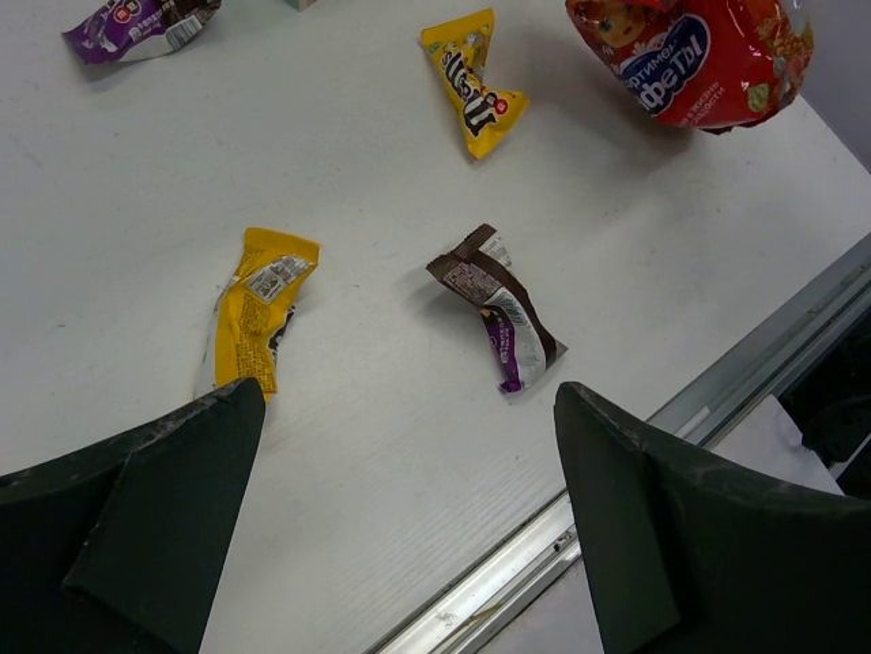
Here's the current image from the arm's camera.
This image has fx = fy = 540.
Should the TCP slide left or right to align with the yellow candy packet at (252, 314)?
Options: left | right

left

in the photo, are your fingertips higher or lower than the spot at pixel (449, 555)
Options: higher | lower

higher

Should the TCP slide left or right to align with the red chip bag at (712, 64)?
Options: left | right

right

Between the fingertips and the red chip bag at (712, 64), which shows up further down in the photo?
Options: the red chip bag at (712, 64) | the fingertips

the fingertips

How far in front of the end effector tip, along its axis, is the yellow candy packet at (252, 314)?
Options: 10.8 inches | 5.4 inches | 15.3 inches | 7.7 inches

5.4 inches

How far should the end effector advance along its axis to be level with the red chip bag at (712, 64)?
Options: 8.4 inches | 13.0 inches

13.0 inches

